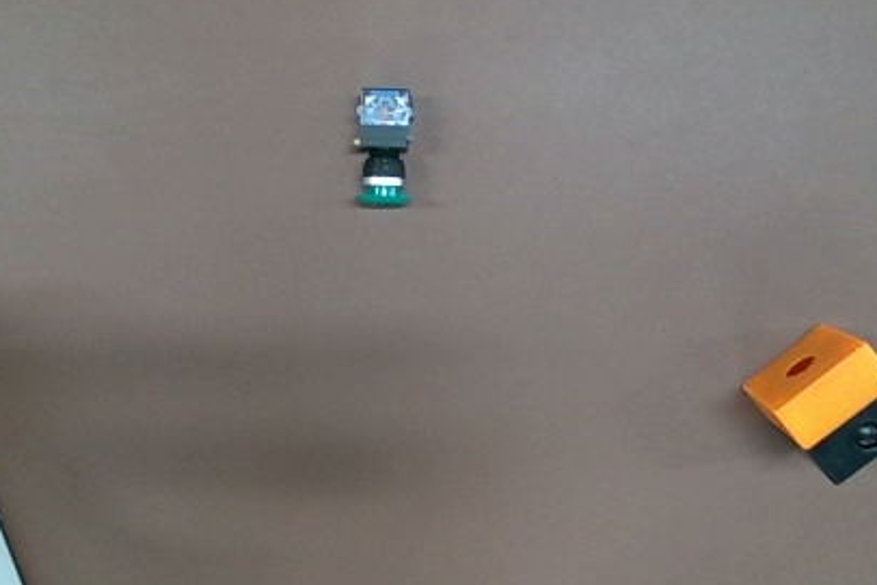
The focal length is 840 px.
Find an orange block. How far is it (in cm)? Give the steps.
Position in the image: (828, 374)
Endpoints: (773, 420), (868, 346)
Size in pixels = √((868 − 773)² + (420 − 346)²) = 120 px
True size ≈ 7.3 cm
Depth = focal length × true size ÷ size in pixels = 840 × 7.3 ÷ 120 = 51.1 cm
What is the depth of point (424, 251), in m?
0.604
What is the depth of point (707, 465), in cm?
61.1
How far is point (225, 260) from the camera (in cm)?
61.8
